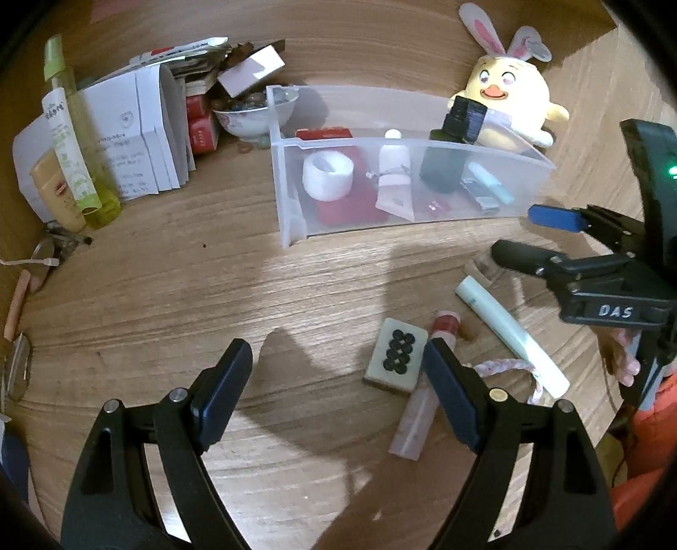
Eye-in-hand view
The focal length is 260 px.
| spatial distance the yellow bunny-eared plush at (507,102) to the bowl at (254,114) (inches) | 13.6 |
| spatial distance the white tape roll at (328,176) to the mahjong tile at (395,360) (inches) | 4.2 |
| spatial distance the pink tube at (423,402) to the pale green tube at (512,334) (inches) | 3.0 |
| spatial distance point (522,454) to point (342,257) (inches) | 6.9 |
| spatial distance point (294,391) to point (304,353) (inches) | 0.9 |
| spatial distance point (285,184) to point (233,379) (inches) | 4.1 |
